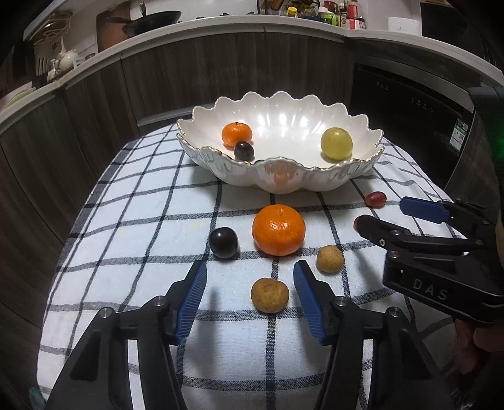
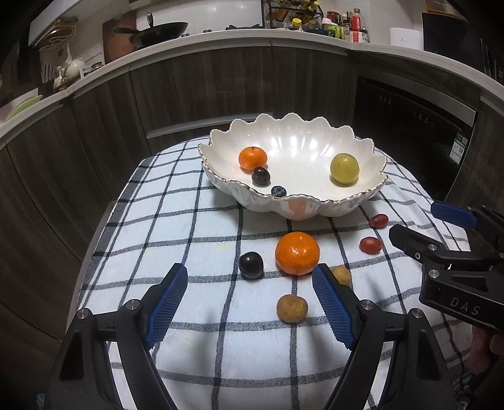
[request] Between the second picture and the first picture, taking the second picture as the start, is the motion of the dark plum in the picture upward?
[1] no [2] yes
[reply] [1]
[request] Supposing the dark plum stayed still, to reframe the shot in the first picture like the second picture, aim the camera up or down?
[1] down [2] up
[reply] [1]
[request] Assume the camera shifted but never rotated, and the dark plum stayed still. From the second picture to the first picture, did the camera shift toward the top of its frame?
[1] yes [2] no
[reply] [1]
